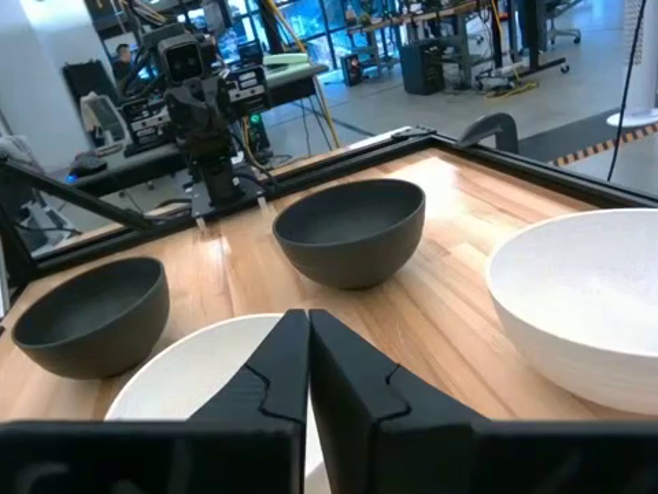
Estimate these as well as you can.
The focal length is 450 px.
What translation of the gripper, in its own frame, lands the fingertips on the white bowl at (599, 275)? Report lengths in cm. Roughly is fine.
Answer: right by 22 centimeters; down by 7 centimeters; forward by 19 centimeters
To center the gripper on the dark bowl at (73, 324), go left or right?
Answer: left
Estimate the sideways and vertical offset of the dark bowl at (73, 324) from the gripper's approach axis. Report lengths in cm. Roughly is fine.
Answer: left by 22 centimeters; down by 18 centimeters
